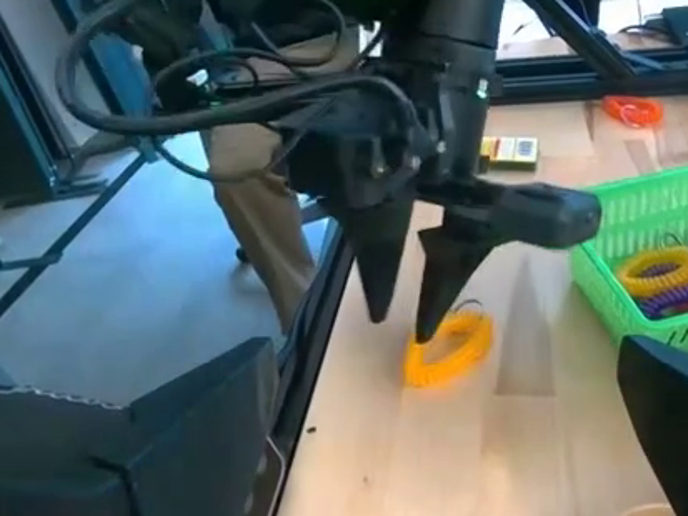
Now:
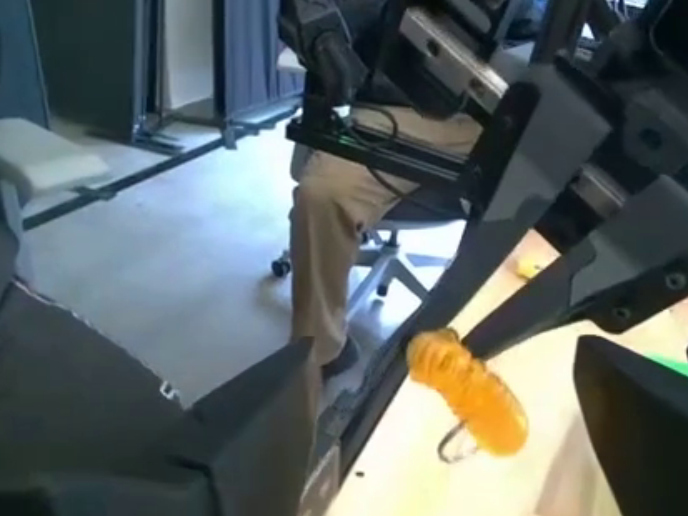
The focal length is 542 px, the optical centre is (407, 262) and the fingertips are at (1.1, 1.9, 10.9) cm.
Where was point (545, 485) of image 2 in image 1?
[501, 363]
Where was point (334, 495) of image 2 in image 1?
[288, 461]
